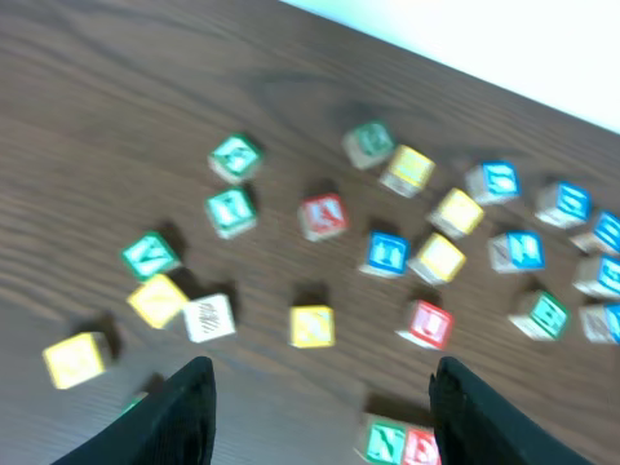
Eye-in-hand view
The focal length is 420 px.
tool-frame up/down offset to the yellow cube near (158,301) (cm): 11 down
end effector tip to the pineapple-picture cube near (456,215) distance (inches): 12
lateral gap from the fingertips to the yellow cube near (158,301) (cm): 12 to the left
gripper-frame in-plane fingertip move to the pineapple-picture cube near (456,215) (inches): 5 to the right, 3 down
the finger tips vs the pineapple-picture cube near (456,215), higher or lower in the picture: lower
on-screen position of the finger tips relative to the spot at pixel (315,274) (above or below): below
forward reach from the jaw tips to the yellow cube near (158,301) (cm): 19
